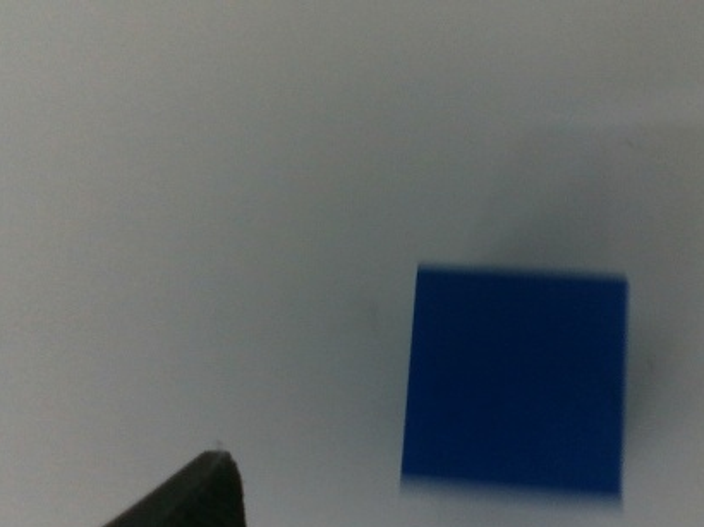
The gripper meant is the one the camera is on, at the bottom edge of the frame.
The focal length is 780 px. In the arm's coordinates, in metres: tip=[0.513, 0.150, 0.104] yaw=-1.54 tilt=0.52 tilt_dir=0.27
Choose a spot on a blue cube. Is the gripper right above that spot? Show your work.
Blue cube: pixel (514, 402)
Where the gripper would land: (502, 485)
Gap right in the image: about 0.004 m
Gap up in the image: about 0.019 m
Image right, in the arm's axes = (cos(yaw), sin(yaw)) = (cos(-1.54), sin(-1.54)) = (0.031, -1.000)
Image up, in the arm's axes = (-sin(yaw), cos(yaw)) = (1.000, 0.031)
Move = gap right * image right + gap up * image up = 0.004 * (0.031, -1.000) + 0.019 * (1.000, 0.031) = (0.019, -0.003) m
New position = tip + move = (0.513, 0.150) + (0.019, -0.003) = (0.532, 0.147) m
Length of the move = sqrt(0.019^2 + (-0.003)^2) = 0.019 m
Lined up (within 0.02 m)? 0.019 < 0.02, so yes
